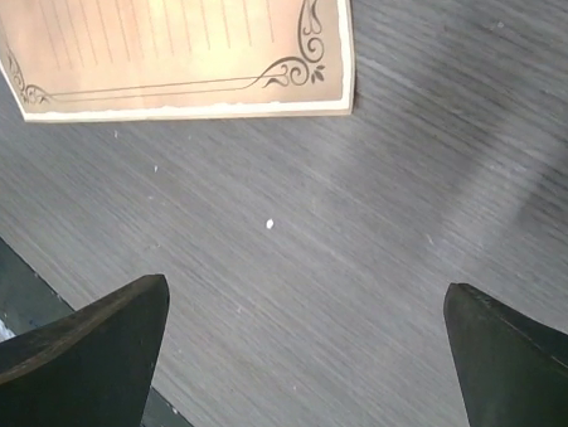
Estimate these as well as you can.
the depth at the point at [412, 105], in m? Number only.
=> 0.182
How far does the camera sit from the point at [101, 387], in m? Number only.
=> 0.107
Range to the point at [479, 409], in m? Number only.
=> 0.115
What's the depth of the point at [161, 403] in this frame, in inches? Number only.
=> 14.3
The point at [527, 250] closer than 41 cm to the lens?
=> yes
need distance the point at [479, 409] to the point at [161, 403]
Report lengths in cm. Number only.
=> 29.9
